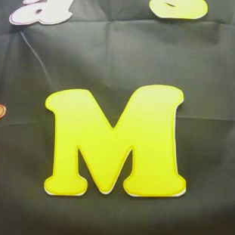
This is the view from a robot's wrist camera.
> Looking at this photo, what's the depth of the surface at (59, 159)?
about 59.2 centimetres
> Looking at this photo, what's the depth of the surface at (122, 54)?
about 69.0 centimetres
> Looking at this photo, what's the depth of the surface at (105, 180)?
about 56.0 centimetres
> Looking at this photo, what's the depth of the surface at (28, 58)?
about 72.4 centimetres
